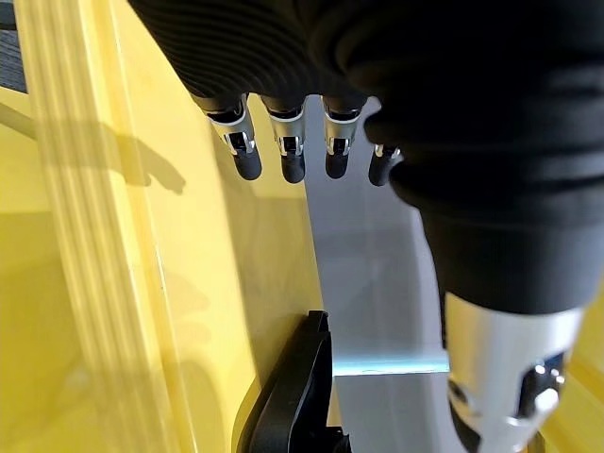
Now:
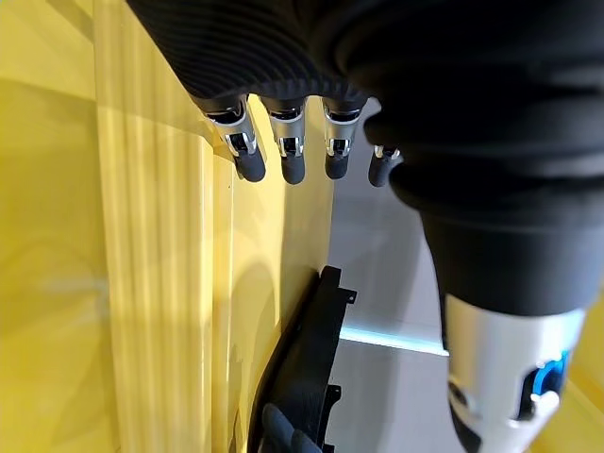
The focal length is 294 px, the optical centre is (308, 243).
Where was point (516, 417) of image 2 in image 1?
on the gripper
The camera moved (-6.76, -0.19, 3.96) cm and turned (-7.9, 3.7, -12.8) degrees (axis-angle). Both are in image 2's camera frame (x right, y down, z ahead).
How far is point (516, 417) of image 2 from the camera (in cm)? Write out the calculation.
Same point in image 1: it moves with the camera, so can't triangulate
Estimated depth ≈ 6.1 cm
